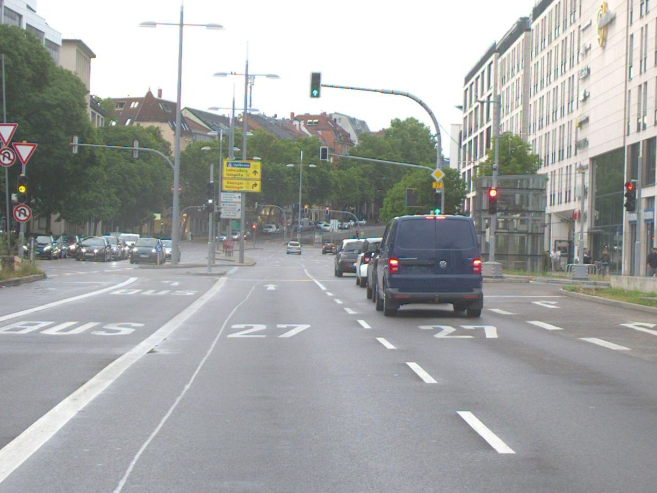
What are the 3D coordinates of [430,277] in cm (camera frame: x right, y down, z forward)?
(194, 58, 3499)

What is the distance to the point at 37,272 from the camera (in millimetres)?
55387

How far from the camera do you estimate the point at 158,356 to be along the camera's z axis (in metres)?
22.8

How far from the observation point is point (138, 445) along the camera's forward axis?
13.8 meters

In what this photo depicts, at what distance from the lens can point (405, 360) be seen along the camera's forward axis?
73.2 feet

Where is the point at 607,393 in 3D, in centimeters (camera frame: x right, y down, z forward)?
(276, 144, 1821)

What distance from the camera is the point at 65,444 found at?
13.6m

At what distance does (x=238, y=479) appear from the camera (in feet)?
39.0

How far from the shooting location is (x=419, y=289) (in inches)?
1378

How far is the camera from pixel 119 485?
11.5 m

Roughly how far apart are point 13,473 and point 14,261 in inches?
1820

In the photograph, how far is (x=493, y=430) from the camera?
14.9 m

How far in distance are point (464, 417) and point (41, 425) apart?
363 cm

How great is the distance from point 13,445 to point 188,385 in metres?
5.41

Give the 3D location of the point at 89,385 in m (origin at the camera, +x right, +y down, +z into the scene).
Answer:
(-2.38, 1.38, 18.33)
